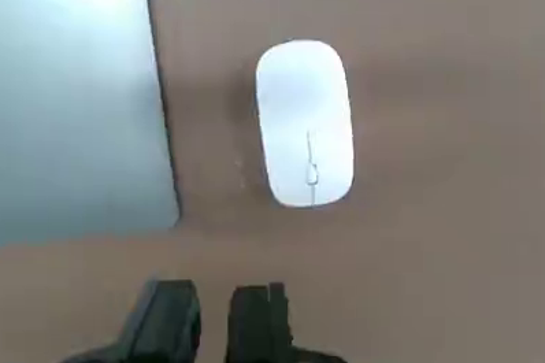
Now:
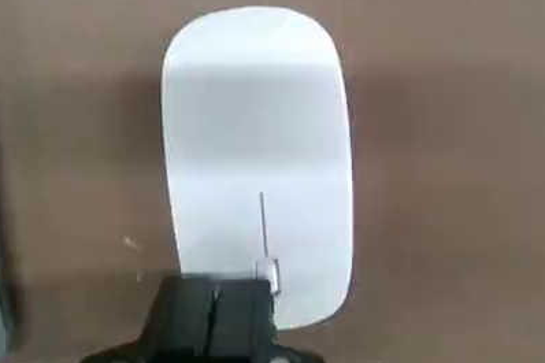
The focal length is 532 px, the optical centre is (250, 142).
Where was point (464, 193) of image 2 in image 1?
[410, 132]
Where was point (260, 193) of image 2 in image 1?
[307, 132]
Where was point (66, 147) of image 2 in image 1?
[206, 119]
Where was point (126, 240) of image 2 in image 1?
[236, 162]
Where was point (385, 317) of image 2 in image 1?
[373, 200]
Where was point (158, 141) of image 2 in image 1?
[252, 114]
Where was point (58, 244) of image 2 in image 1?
[202, 169]
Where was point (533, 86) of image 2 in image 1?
[442, 75]
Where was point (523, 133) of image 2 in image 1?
[439, 99]
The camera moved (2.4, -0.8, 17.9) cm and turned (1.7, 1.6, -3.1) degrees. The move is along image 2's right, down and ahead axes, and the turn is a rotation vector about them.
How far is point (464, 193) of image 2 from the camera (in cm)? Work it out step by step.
In image 1: (410, 132)
Lens distortion: small
Corrected for the turn = (410, 132) rotated by (-1.7, -1.6, 3.1) degrees = (394, 156)
Parallax in x = 394 - 464 = -70 px
Pixels from centre = 394 - 250 = 144 px
Depth = (focal length × move right - pixels from centre × move ahead) / parallax = (532 × 2.4 - 144 × 17.9) / (-70) = (1276.8 - 2577.6) / (-70) = -1300.8 / (-70) = 18.6 cm
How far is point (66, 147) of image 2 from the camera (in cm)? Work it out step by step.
In image 1: (206, 119)
Lens distortion: small
Corrected for the turn = (206, 119) rotated by (-1.7, -1.6, 3.1) degrees = (192, 132)
Parallax in x = 192 - 66 = 126 px
Pixels from centre = 192 - 250 = -58 px
Depth = (focal length × move right - pixels from centre × move ahead) / parallax = (532 × 2.4 - (-58) × 17.9) / 126 = (1276.8 - (-1038.2)) / 126 = 2315 / 126 = 18.4 cm
